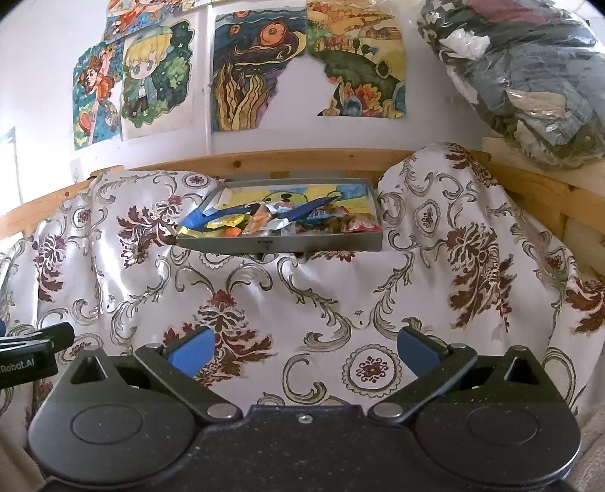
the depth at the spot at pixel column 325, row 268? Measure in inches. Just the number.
15.4
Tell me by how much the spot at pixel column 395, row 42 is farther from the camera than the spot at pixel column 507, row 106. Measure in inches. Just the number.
8.1
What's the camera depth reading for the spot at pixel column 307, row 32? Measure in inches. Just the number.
22.3
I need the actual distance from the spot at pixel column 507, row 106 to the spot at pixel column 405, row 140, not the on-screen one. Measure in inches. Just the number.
13.5
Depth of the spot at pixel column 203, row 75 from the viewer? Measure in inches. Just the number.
24.2
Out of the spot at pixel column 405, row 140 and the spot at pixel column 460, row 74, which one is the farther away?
spot at pixel column 405, row 140
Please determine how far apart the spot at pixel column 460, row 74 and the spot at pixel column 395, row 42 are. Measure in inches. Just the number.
9.4
